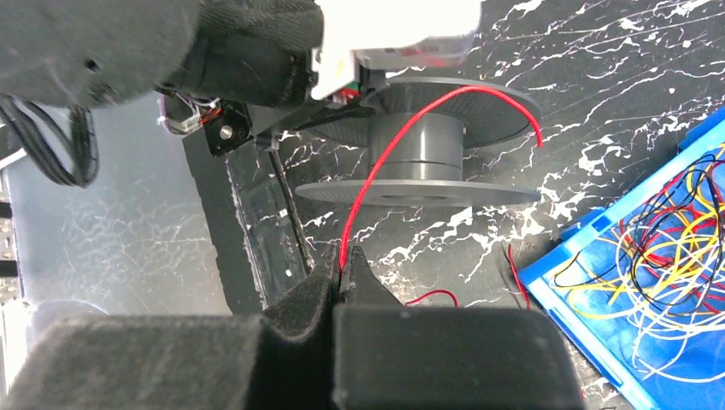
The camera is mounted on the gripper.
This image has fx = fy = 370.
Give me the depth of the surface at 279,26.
Approx. 144 mm.
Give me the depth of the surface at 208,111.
Approx. 527 mm.
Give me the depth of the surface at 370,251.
Approx. 427 mm.
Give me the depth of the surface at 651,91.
Approx. 361 mm.
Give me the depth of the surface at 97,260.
Approx. 563 mm.
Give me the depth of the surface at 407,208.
Approx. 420 mm.
